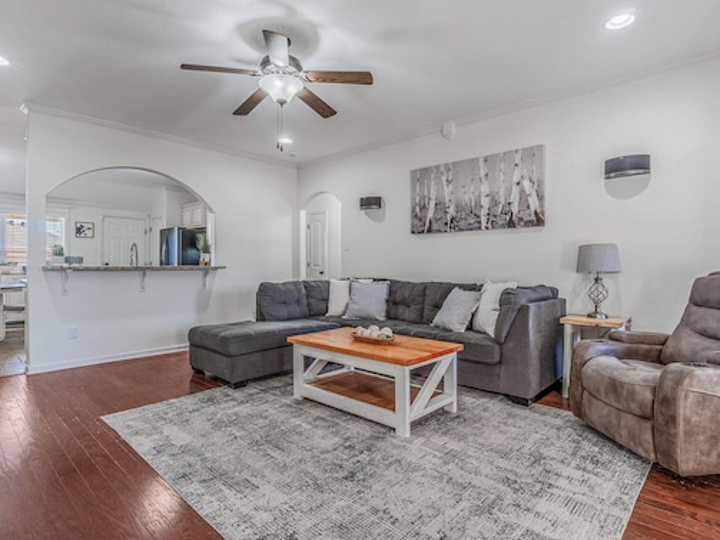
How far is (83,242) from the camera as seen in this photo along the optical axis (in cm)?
779

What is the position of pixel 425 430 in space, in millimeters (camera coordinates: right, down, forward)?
(436, 1066, 2694)

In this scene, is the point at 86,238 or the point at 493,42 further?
the point at 86,238

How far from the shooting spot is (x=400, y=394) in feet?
8.53

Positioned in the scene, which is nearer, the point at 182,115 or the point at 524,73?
the point at 524,73

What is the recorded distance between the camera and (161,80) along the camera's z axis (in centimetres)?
352

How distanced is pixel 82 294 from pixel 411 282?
12.1 feet

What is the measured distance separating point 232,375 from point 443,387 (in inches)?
71.7

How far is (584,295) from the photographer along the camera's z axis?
12.4ft

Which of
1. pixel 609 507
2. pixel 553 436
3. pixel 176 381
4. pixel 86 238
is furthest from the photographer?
pixel 86 238

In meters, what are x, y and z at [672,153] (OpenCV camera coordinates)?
(2.55, -0.95, 3.35)

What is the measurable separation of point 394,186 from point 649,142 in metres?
2.71

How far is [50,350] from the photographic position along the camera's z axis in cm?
422

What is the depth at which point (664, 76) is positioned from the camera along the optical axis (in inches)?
133

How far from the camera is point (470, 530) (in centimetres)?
169

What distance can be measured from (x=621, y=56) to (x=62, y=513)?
4554 millimetres

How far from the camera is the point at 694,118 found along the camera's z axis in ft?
10.7

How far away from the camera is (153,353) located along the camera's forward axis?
16.5 ft

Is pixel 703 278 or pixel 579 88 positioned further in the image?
pixel 579 88

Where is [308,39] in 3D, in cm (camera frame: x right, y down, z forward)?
(-37, -164, 291)

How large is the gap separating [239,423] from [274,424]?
247 millimetres

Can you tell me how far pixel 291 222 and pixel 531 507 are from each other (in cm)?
533

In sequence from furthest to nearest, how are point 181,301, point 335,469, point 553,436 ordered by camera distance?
point 181,301 → point 553,436 → point 335,469
